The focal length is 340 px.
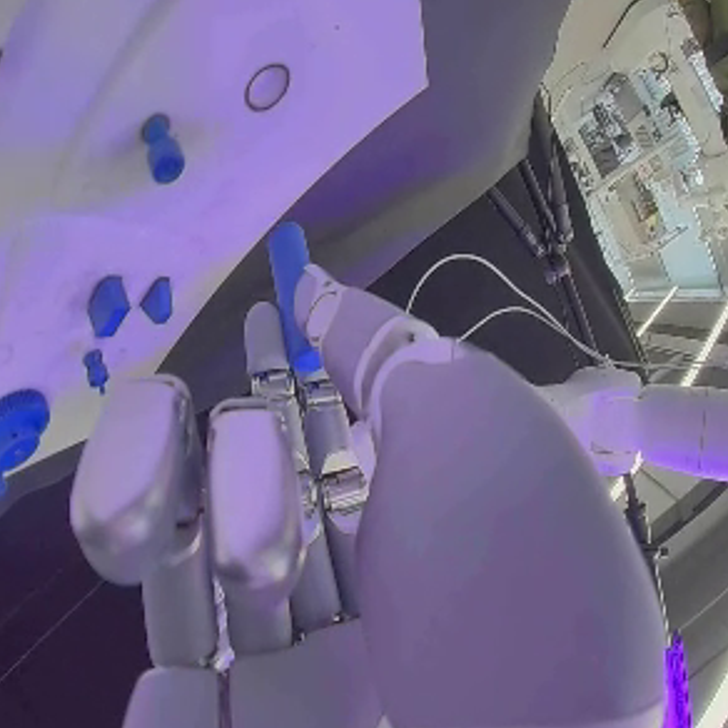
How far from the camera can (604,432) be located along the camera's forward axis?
35.0cm

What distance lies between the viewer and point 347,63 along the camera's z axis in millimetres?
153

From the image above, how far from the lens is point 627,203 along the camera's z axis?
104.97 inches

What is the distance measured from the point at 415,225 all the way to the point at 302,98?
0.380 metres

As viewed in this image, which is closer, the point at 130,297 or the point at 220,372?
the point at 130,297

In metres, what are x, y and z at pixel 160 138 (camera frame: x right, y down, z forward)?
(-0.077, -0.069, 0.107)

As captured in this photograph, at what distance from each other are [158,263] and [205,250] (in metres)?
0.036

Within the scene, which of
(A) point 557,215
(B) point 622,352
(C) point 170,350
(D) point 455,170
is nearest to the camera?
(C) point 170,350

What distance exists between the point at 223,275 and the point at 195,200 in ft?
0.321

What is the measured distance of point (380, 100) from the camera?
19.8cm

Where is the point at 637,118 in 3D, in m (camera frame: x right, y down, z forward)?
(2.413, -1.926, 2.184)

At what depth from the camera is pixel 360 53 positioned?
0.499ft

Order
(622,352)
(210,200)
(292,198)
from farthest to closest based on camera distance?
1. (622,352)
2. (292,198)
3. (210,200)

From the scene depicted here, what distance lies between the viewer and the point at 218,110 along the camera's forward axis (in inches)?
5.00

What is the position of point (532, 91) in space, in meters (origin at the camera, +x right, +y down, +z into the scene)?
(0.179, -0.254, 0.309)

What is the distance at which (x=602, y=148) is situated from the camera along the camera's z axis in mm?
2548

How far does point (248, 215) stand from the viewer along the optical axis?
0.214m

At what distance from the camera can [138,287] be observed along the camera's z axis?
0.178 meters

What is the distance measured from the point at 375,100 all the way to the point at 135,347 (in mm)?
224

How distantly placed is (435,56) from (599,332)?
52.31 inches

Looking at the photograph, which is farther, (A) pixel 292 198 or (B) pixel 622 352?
(B) pixel 622 352

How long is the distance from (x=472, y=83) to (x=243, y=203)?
196 mm

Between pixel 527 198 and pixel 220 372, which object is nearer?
pixel 220 372
